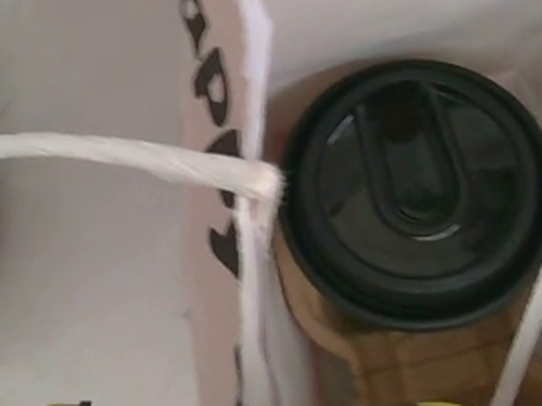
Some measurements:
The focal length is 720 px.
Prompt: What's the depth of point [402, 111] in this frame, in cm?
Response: 23.2cm

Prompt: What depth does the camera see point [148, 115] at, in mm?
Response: 367mm

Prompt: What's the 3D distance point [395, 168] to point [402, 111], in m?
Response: 0.019m

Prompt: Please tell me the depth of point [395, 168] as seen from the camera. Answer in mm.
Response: 227mm

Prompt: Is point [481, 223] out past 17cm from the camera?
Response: yes

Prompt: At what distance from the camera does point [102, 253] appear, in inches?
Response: 14.0in

